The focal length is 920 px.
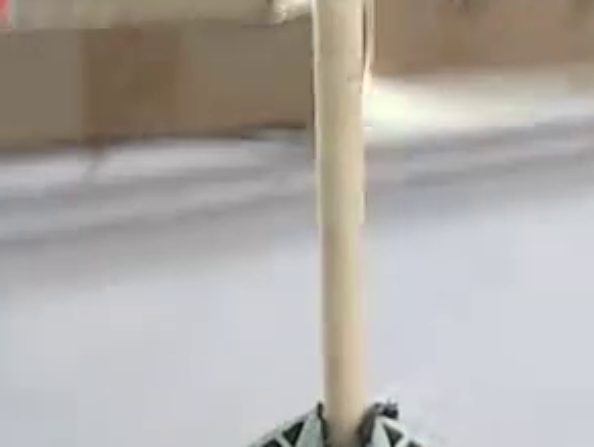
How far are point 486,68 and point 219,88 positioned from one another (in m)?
0.194

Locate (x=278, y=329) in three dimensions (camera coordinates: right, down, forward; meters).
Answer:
(-0.010, 0.057, 0.492)

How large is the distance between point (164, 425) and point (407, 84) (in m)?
0.231

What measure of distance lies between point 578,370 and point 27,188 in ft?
1.177

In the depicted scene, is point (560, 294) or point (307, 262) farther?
point (560, 294)

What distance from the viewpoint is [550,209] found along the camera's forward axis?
20.81 inches

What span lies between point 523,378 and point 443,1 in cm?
23.2

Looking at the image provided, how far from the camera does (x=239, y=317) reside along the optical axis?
18.99 inches

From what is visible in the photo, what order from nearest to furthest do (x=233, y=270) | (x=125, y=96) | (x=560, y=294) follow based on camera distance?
(x=125, y=96) → (x=233, y=270) → (x=560, y=294)

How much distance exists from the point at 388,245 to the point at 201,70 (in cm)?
15.1

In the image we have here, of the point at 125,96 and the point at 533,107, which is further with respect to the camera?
the point at 533,107

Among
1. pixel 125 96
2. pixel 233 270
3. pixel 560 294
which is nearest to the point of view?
pixel 125 96

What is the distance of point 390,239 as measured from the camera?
49.8 centimetres

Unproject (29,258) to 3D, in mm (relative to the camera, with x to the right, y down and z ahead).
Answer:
(-122, 16, 436)

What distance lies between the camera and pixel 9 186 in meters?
0.394

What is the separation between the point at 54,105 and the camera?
397mm

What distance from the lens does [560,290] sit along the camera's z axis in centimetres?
55.0

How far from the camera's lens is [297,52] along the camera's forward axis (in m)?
0.413

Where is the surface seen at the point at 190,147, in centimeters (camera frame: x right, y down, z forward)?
(-4.7, -3.3, 41.8)

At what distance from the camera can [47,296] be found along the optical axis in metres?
0.445

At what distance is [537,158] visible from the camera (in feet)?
1.646

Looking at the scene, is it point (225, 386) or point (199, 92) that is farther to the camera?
point (225, 386)

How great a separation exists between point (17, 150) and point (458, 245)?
0.787 ft
